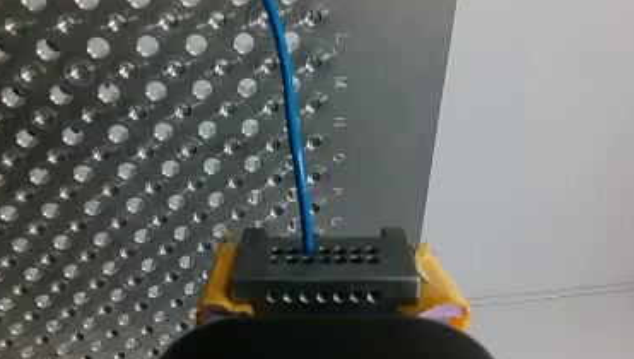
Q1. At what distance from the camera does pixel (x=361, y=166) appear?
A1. 26.2 centimeters

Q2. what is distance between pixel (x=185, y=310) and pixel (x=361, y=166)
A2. 13.6 centimeters

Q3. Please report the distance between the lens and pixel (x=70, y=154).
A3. 24.0 centimeters

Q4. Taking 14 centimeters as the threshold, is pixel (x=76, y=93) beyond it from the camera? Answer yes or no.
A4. Yes

